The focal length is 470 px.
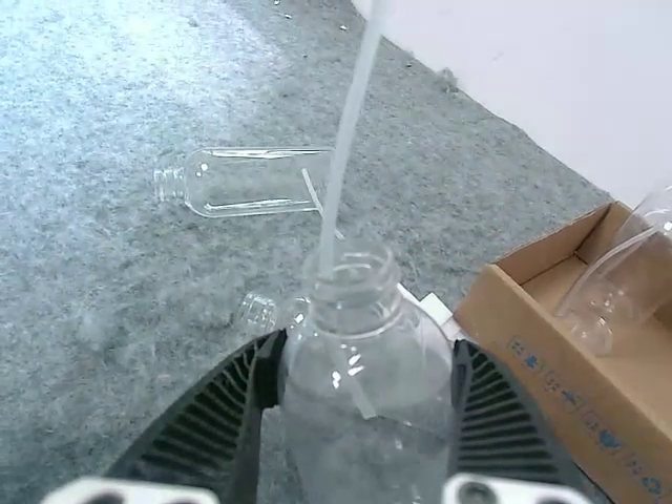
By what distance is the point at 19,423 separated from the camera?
0.609ft

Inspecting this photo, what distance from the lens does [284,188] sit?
12.98 inches

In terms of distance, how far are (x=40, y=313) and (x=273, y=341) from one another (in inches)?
6.23

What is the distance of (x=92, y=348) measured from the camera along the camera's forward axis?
0.706ft

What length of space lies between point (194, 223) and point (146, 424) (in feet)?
0.414

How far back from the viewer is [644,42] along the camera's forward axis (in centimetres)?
38.7

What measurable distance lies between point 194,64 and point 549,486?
442 mm

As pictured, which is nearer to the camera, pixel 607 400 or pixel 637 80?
pixel 607 400

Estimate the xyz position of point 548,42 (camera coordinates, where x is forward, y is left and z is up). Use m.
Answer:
(0.447, -0.190, 0.197)

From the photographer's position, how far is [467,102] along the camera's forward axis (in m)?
0.513

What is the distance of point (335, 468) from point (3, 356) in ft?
0.538

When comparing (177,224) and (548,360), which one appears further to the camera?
(177,224)

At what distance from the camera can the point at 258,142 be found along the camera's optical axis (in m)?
0.363

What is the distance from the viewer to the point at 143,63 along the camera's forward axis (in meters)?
0.406

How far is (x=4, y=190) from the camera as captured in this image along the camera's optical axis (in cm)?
26.9

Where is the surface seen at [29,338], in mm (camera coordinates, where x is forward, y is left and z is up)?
(211, 141, -38)

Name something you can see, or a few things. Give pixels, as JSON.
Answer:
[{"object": "clear bottle", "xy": [363, 368]}]

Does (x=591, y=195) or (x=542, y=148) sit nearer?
(x=591, y=195)
